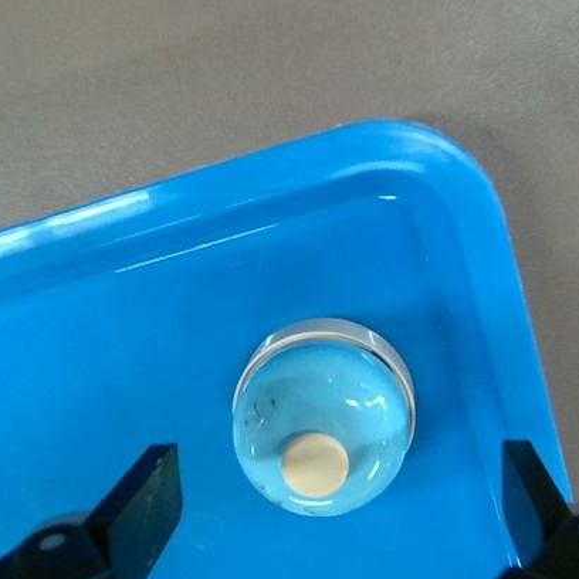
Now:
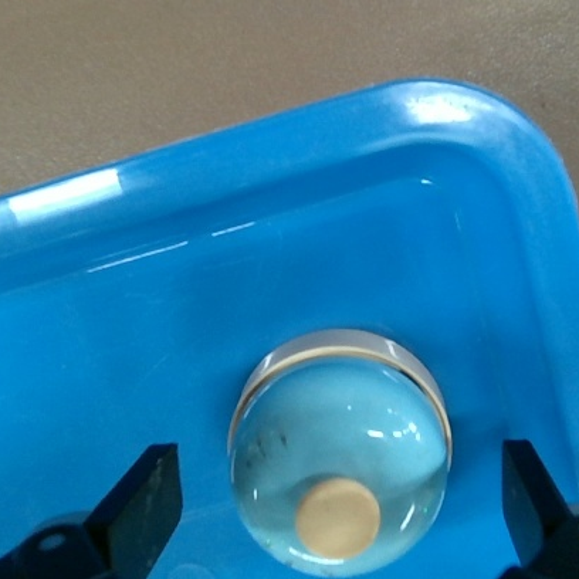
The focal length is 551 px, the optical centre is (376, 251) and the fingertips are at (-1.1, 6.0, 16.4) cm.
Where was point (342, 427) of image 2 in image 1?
[321, 394]
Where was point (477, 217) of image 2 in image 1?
[434, 227]
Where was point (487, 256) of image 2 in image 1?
[443, 259]
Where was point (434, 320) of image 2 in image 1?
[402, 310]
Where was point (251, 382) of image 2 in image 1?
[252, 360]
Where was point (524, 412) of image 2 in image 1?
[476, 387]
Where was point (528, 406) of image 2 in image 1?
[478, 382]
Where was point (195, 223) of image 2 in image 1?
[206, 232]
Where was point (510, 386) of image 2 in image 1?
[465, 366]
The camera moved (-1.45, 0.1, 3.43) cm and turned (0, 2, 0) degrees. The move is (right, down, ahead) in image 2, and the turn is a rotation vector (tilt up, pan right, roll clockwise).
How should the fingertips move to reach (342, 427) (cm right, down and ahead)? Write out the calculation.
Match in image 1: (321, 394)
Lens distortion: small
Corrected for the turn = (321, 394) rotated by (0, -2, 0) degrees = (301, 395)
Parallax in x = 301 - 342 = -41 px
Pixels from centre = 301 - 376 = -75 px
Depth = (focal length * move right - pixels from centre * move ahead) / parallax = (551 * (-1.45) - (-75) * 3.43) / (-41) = (-798.95 - (-257.25)) / (-41) = -541.7 / (-41) = 13.2 cm
Right of the camera = (x - centre x) * depth / focal length = (342 - 376) * 13.2 / 551 = -0.8 cm
Down from the camera = (y - centre y) * depth / focal length = (427 - 251) * 13.2 / 551 = 4.2 cm
From the fingertips = (right, down, depth) - fingertips = (-0.8, 4.2, 13.2) - (-1.1, 6.0, 16.4) = (0.3, -1.8, -3.2) cm
If I closed now, would that point be between the fingertips? no
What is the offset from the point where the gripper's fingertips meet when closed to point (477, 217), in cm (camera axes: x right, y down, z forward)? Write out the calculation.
Match in image 1: (434, 227)
Lens distortion: small
Corrected for the turn = (434, 227) rotated by (0, -2, 0) degrees = (415, 227)
Parallax in x = 415 - 477 = -62 px
Pixels from centre = 415 - 376 = 39 px
Depth = (focal length * move right - pixels from centre * move ahead) / parallax = (551 * (-1.45) - 39 * 3.43) / (-62) = (-798.95 - 133.77) / (-62) = -932.72 / (-62) = 15.0 cm
Right of the camera = (x - centre x) * depth / focal length = (477 - 376) * 15.0 / 551 = 2.7 cm
Down from the camera = (y - centre y) * depth / focal length = (217 - 251) * 15.0 / 551 = -0.9 cm
From the fingertips = (right, down, depth) - fingertips = (2.7, -0.9, 15.0) - (-1.1, 6.0, 16.4) = (3.8, -6.9, -1.4) cm
If I closed now, would that point be between the fingertips? no
